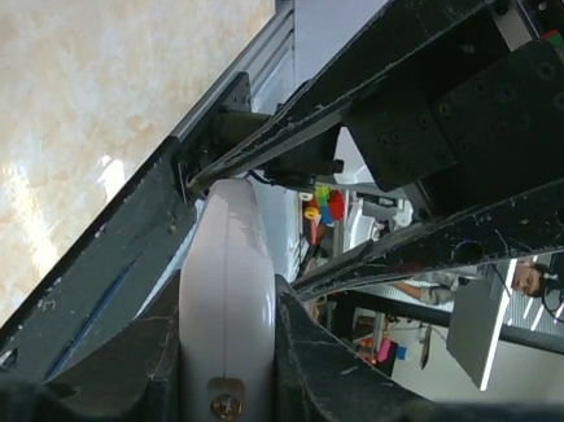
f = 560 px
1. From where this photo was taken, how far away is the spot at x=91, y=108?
~0.406 metres
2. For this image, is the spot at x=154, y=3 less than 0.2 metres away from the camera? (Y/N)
N
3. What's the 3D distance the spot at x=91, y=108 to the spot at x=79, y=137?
~0.025 metres
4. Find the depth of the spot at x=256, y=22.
~0.715 metres
